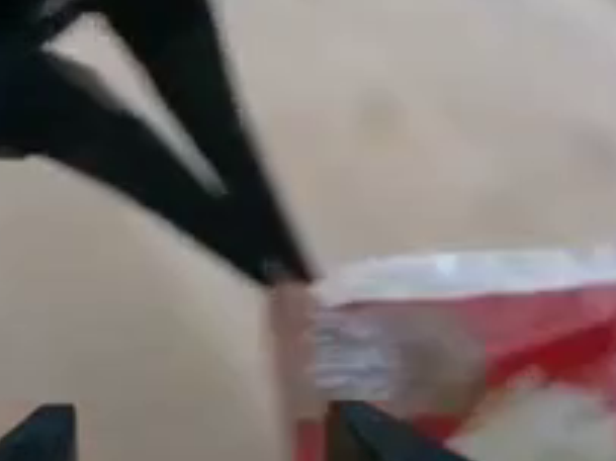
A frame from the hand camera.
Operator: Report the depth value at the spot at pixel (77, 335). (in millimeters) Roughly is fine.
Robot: The image puts the spot at pixel (77, 335) at a depth of 271 millimeters.
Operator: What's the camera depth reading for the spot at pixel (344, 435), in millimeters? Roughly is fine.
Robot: Along the camera's viewing axis, the spot at pixel (344, 435) is 100 millimeters out.
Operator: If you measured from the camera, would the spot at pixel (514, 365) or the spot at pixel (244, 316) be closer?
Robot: When the spot at pixel (514, 365) and the spot at pixel (244, 316) are compared by distance to the camera, the closer is the spot at pixel (514, 365).
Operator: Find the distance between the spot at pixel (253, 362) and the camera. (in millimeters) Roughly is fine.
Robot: The camera's distance to the spot at pixel (253, 362) comes out to 275 millimeters.
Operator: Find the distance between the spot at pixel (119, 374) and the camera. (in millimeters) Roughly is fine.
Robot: The spot at pixel (119, 374) is at a depth of 263 millimeters.
